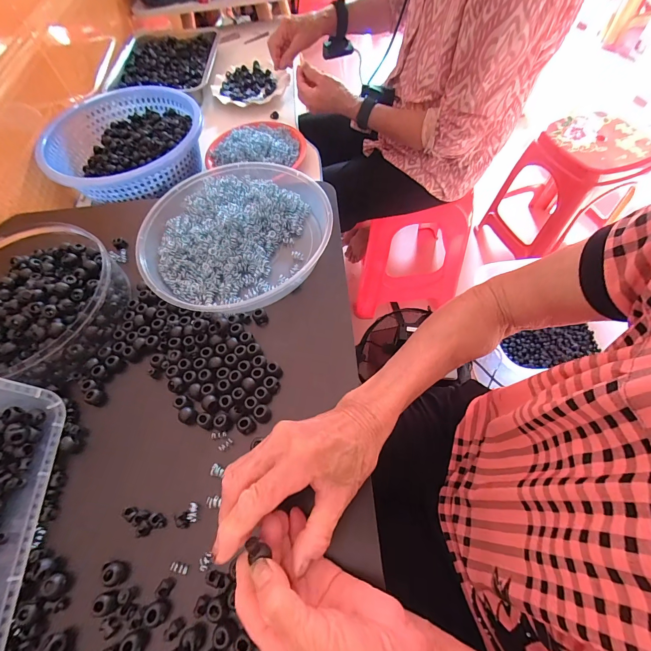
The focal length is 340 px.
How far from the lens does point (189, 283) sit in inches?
15.86

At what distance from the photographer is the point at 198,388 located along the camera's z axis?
33.6 centimetres

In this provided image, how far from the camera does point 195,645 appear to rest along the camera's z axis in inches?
9.48

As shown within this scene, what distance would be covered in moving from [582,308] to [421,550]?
1.152 feet

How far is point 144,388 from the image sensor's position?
361 millimetres

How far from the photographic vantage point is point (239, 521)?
0.21m

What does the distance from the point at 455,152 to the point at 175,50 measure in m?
0.82

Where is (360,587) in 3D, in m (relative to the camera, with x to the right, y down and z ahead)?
(0.024, 0.185, 0.237)

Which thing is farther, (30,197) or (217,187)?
(30,197)

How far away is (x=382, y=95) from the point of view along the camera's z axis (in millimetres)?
703

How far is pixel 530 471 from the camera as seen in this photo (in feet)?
1.01

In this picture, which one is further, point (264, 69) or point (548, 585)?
point (264, 69)

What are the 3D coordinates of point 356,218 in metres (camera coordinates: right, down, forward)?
(0.076, -0.266, 0.836)

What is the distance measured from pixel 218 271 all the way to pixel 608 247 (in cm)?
37.7

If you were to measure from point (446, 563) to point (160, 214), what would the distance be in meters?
0.58

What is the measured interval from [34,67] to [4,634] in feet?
2.88

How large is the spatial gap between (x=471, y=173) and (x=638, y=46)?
216.4 cm

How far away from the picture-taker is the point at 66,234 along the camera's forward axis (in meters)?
0.42

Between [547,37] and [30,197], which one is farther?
[30,197]

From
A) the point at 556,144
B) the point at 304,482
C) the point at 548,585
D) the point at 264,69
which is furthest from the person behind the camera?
the point at 556,144

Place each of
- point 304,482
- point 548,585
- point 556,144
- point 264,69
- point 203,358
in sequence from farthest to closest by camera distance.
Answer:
1. point 556,144
2. point 264,69
3. point 203,358
4. point 548,585
5. point 304,482

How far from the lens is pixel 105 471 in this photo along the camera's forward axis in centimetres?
32.5

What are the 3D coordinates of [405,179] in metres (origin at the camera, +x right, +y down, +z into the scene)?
(0.178, -0.327, 0.753)
